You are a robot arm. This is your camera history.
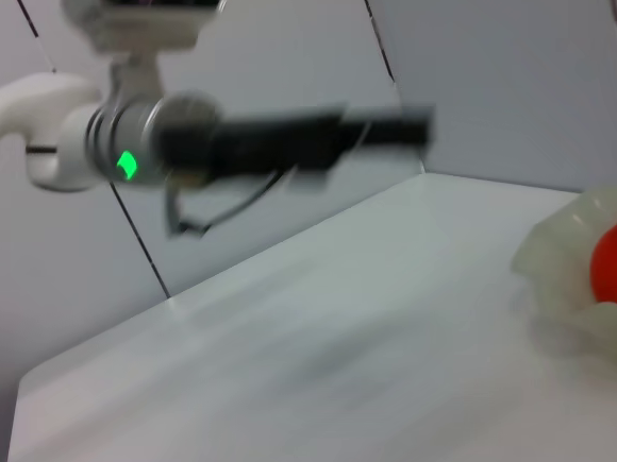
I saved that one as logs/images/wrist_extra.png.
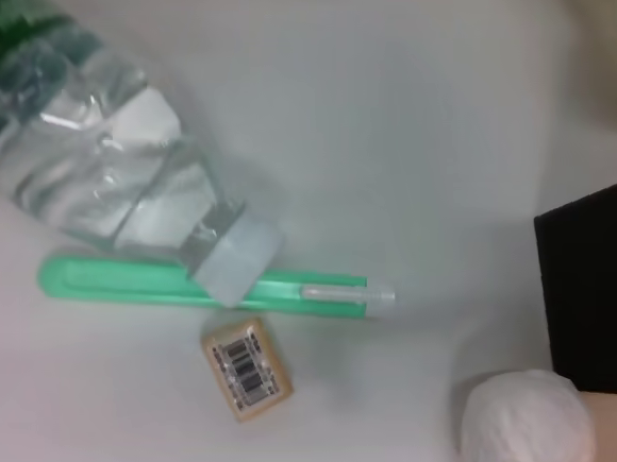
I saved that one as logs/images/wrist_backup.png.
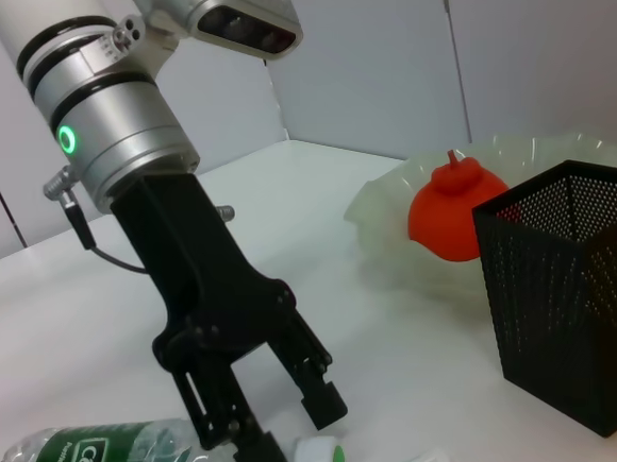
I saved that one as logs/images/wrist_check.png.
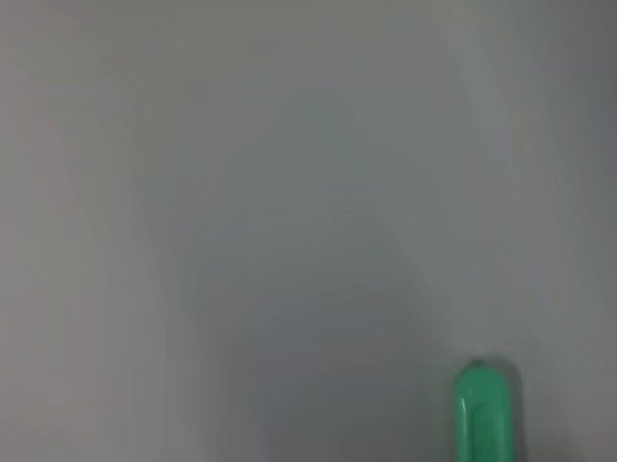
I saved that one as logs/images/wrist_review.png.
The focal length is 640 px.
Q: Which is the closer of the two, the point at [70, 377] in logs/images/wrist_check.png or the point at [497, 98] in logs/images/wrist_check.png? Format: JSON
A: {"answer": "point at [70, 377] in logs/images/wrist_check.png"}
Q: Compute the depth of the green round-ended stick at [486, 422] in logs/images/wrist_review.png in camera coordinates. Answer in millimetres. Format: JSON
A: {"answer_mm": 182}
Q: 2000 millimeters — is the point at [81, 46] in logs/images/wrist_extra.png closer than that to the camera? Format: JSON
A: {"answer": true}
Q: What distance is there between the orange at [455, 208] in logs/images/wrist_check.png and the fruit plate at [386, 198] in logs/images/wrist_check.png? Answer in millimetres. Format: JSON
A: {"answer_mm": 79}
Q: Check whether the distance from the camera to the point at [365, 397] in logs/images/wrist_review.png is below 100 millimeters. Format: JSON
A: {"answer": false}
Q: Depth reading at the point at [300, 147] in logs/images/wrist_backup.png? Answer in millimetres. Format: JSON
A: {"answer_mm": 259}
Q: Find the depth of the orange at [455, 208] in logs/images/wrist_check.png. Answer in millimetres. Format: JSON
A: {"answer_mm": 486}
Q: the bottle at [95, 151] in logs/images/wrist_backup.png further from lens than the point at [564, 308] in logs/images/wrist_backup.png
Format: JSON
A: {"answer": false}
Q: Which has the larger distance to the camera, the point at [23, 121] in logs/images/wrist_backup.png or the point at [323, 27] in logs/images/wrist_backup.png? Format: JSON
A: {"answer": "point at [323, 27] in logs/images/wrist_backup.png"}
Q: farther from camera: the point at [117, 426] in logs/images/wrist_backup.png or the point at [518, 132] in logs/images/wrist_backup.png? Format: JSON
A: {"answer": "point at [518, 132] in logs/images/wrist_backup.png"}
